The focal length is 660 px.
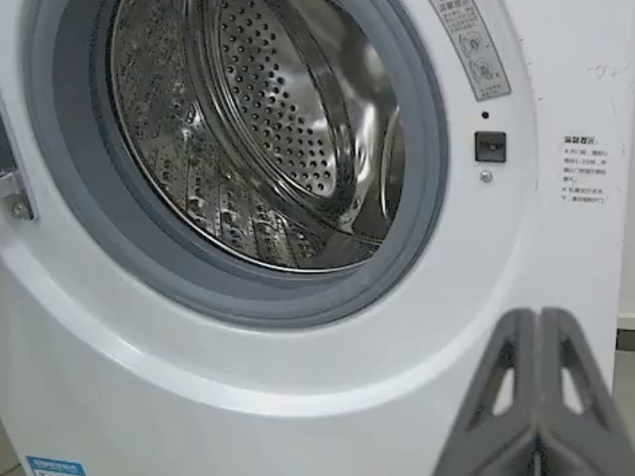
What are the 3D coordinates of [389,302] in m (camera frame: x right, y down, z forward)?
(0.057, 0.051, 0.544)

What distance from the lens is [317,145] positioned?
930 mm

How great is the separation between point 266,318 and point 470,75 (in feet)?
0.907

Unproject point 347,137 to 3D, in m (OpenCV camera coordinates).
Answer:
(0.041, -0.133, 0.910)

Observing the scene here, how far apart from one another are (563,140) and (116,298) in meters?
0.425

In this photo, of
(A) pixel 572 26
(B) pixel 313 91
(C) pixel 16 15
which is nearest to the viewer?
(A) pixel 572 26

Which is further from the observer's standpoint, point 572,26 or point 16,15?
point 16,15

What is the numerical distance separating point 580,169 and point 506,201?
0.065 m

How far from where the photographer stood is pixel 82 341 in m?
0.669

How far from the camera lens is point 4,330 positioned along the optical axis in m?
0.705

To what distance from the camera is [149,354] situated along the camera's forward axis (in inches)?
26.21

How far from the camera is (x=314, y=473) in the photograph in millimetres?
632

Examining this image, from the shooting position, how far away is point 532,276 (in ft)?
1.519

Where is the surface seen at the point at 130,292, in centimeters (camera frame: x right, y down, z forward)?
(-15.6, 5.0, 64.9)

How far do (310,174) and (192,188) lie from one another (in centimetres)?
18.6

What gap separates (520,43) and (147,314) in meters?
0.409

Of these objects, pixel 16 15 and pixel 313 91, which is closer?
pixel 16 15

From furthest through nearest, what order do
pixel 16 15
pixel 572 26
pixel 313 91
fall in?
1. pixel 313 91
2. pixel 16 15
3. pixel 572 26

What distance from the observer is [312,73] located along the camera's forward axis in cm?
89.5

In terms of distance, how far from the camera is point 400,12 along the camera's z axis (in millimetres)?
453

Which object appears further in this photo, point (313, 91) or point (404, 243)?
point (313, 91)

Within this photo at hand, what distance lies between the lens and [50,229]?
2.154 ft

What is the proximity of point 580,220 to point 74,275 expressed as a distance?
17.79 inches
